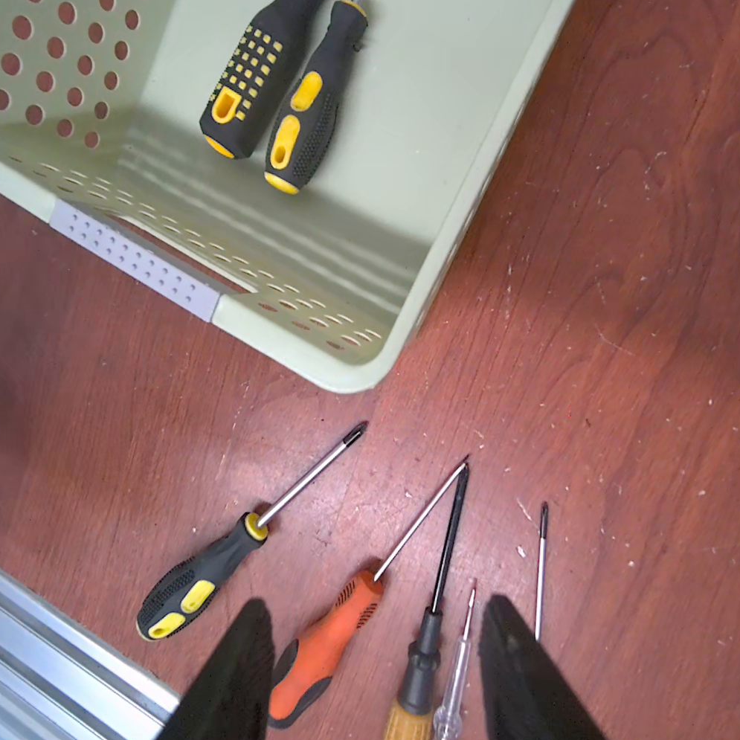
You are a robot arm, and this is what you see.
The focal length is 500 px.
vertical end effector jog to the orange screwdriver in wrist frame (centimeters; positive means down): 14.8
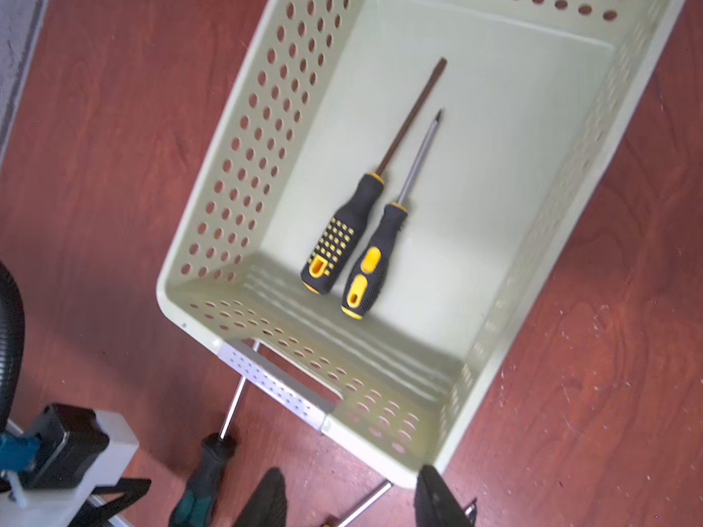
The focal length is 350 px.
vertical end effector jog to the screwdriver seen at (347,224) in wrist frame (centimeters; count down as positive): -1.1
